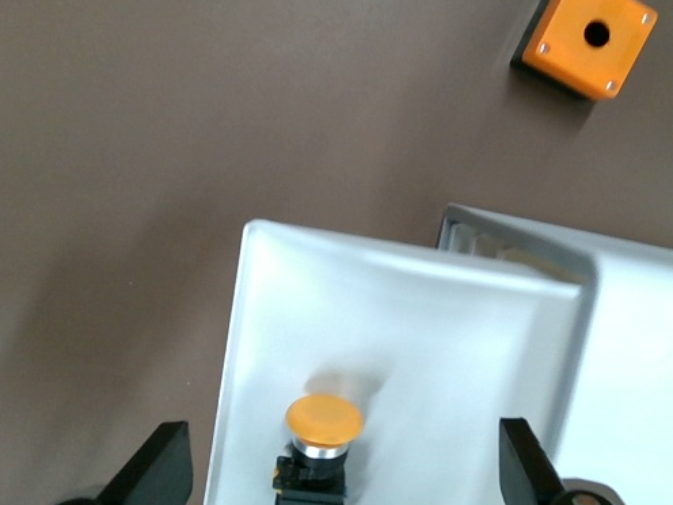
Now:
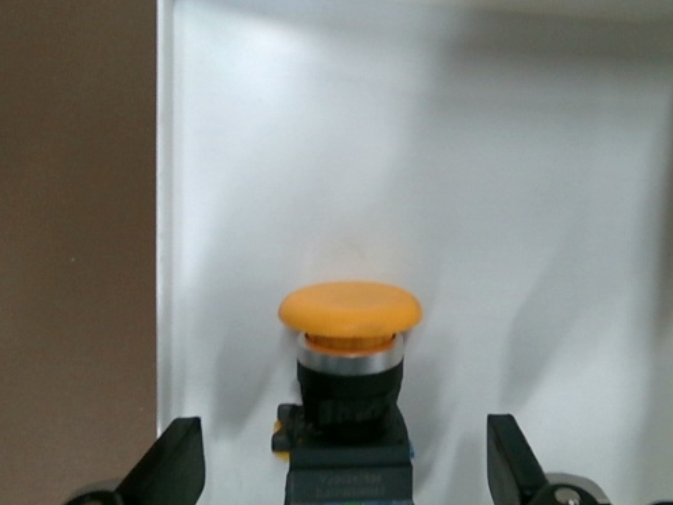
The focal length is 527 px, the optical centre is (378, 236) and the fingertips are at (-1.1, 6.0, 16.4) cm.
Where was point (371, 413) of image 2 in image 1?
[327, 476]
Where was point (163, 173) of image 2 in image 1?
[233, 322]
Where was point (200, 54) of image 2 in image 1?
[265, 261]
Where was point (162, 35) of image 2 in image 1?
[243, 249]
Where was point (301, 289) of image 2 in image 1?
[301, 400]
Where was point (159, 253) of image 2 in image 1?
[225, 367]
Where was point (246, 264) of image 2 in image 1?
[271, 371]
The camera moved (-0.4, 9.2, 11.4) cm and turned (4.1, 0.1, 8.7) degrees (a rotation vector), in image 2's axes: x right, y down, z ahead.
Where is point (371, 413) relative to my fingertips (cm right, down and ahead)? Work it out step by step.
Match in image 1: (327, 476)
Lens distortion: small
With the camera's turn undone = (327, 476) rotated by (-4.1, -0.1, -8.7) degrees = (365, 528)
Shift in y = 528 - 413 = 115 px
Pixels from centre = 528 - 236 = 292 px
Depth = (focal length * move down - pixels from centre * move ahead) / shift = (527 * 9.2 - 292 * 11.4) / 115 = (4848.4 - 3328.8) / 115 = 1519.6 / 115 = 13.2 cm
Right of the camera = (x - centre x) * depth / focal length = (371 - 378) * 13.2 / 527 = -0.2 cm
Down from the camera = (y - centre y) * depth / focal length = (413 - 236) * 13.2 / 527 = 4.4 cm
Offset = (right, down, depth) - fingertips = (-0.2, 4.4, 13.2) - (-1.1, 6.0, 16.4) = (0.9, -1.6, -3.2) cm
Between the fingers? no
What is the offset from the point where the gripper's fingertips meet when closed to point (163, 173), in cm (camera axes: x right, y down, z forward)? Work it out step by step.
Match in image 1: (233, 322)
Lens distortion: small
With the camera's turn undone = (233, 322) rotated by (-4.1, -0.1, -8.7) degrees = (248, 383)
Shift in y = 383 - 173 = 210 px
Pixels from centre = 383 - 236 = 147 px
Depth = (focal length * move down - pixels from centre * move ahead) / shift = (527 * 9.2 - 147 * 11.4) / 210 = (4848.4 - 1675.8) / 210 = 3172.6 / 210 = 15.1 cm
Right of the camera = (x - centre x) * depth / focal length = (163 - 378) * 15.1 / 527 = -6.2 cm
Down from the camera = (y - centre y) * depth / focal length = (173 - 236) * 15.1 / 527 = -1.8 cm
Offset = (right, down, depth) - fingertips = (-6.2, -1.8, 15.1) - (-1.1, 6.0, 16.4) = (-5.1, -7.8, -1.3) cm
Between the fingers? no
